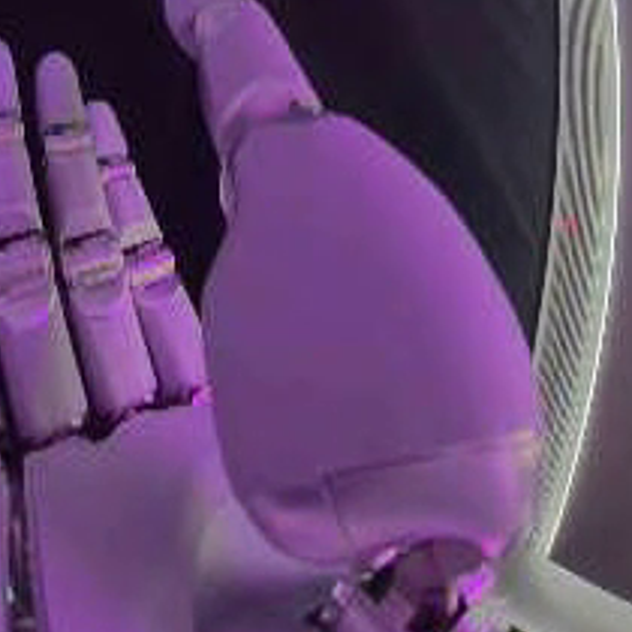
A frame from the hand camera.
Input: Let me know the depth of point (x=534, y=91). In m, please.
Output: ~1.092 metres.
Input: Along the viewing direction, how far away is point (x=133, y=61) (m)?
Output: ~0.445 metres.
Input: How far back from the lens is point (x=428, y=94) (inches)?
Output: ~31.3 inches.
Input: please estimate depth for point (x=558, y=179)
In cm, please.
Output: ~125.2 centimetres.
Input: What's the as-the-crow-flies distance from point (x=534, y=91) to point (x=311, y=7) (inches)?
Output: ~34.1 inches.
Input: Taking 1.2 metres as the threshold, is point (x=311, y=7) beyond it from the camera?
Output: No.
